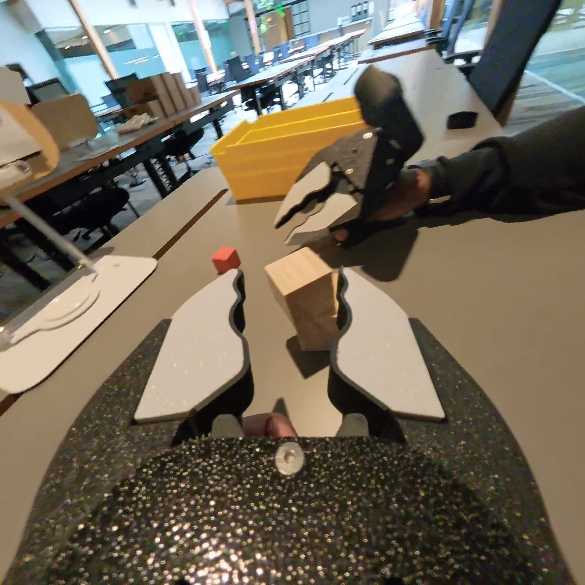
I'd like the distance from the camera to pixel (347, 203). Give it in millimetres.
Looks like 271 millimetres.
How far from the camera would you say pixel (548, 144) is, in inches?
Approximately 10.4 inches.
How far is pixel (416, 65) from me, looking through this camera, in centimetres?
Depth: 146.7 centimetres.
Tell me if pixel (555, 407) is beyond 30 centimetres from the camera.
No.
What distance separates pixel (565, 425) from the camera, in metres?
It's about 0.159 metres away.
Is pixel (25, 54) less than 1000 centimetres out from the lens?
Yes.
